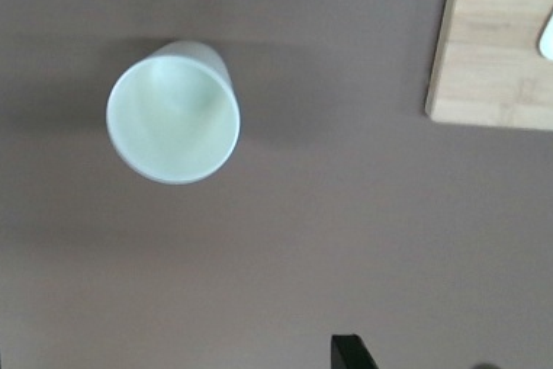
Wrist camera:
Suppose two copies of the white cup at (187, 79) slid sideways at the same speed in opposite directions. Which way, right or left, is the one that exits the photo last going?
Right
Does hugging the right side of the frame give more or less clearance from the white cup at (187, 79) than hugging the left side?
More
